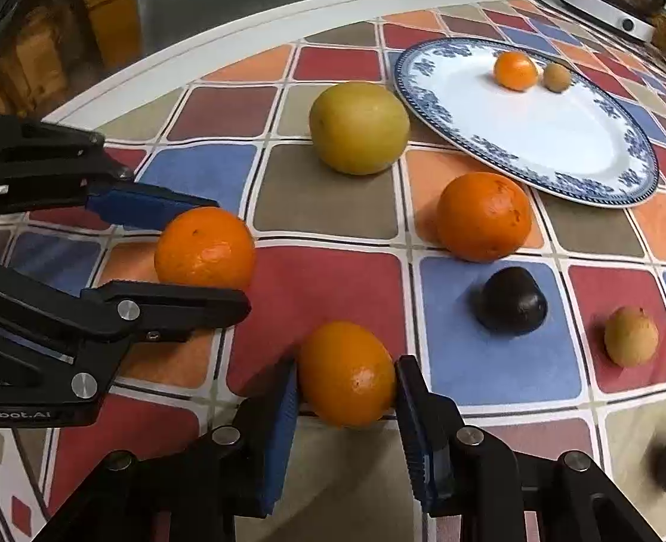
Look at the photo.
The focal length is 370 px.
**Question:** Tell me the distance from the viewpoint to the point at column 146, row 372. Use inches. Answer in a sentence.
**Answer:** Looking through the camera, the point at column 146, row 372 is about 5.2 in away.

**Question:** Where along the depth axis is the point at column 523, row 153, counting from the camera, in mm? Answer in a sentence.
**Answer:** Looking through the camera, the point at column 523, row 153 is about 199 mm away.

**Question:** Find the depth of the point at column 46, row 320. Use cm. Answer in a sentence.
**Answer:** The depth of the point at column 46, row 320 is 7.4 cm.

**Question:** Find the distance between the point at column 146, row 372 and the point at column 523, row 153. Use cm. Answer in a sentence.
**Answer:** The point at column 146, row 372 and the point at column 523, row 153 are 23.4 cm apart.

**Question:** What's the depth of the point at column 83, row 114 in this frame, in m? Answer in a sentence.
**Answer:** From where the picture was taken, the point at column 83, row 114 is about 0.253 m away.

